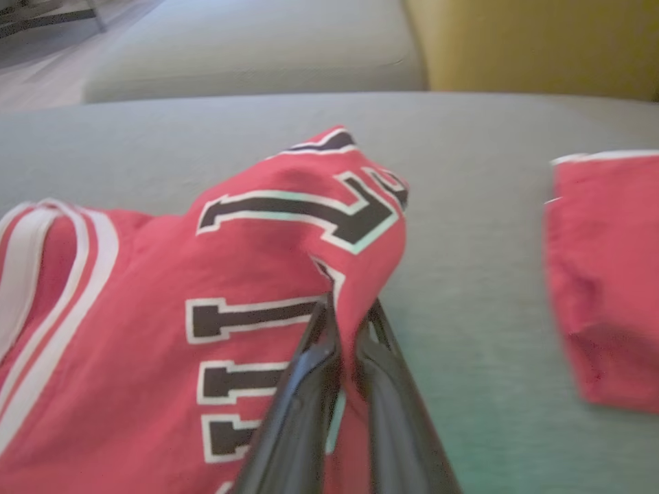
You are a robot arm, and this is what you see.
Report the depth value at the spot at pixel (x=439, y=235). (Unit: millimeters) approximately 198 mm
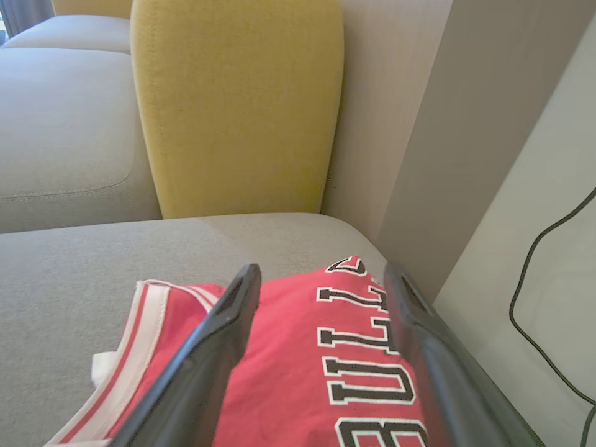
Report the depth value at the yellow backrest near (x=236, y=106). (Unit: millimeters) approximately 459 mm
